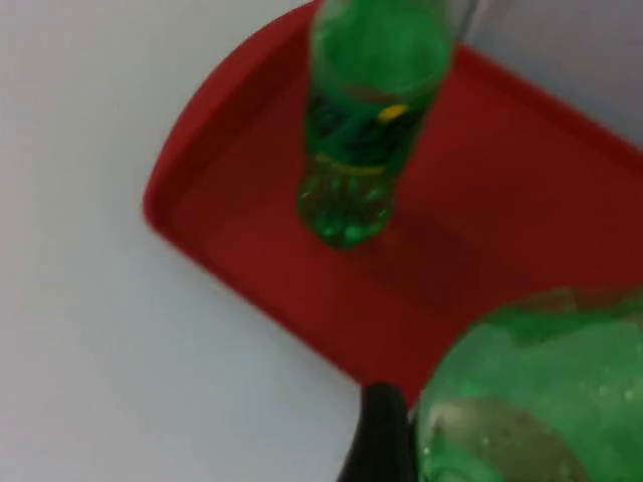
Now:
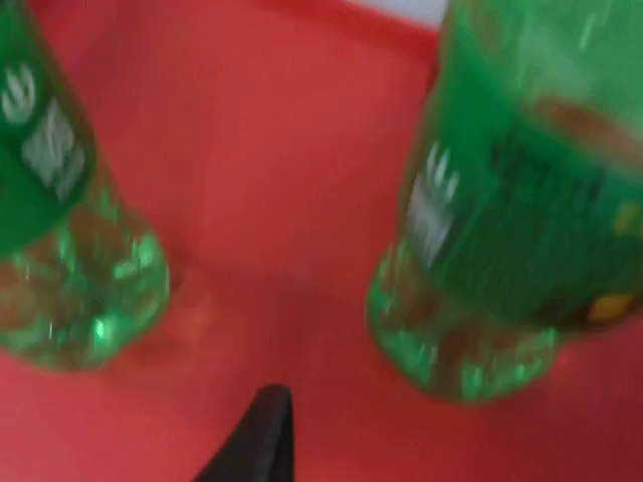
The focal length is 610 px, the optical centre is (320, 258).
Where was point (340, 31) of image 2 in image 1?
[486, 93]
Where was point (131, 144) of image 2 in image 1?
hidden
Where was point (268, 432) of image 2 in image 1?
on the gripper
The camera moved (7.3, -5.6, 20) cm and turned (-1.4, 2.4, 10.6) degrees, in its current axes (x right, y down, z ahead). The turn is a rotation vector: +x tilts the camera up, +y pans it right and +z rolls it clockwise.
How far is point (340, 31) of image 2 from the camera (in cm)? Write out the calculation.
In image 1: (486, 93)
Lens distortion: small
Without the rotation = (486, 93) rotated by (1.4, -2.4, -10.6) degrees = (426, 53)
Shift in x = 426 − 340 = 86 px
Pixels from centre = 426 − 320 = 106 px
Depth = (focal length × move right − pixels from centre × move ahead) ÷ shift = (610 × 7.3 − 106 × 20) ÷ 86 = (4453 − 2120) ÷ 86 = 2333 ÷ 86 = 27.1 cm
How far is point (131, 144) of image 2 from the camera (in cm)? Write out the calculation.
In image 1: hidden, so can't triangulate
Depth ≈ 25.3 cm
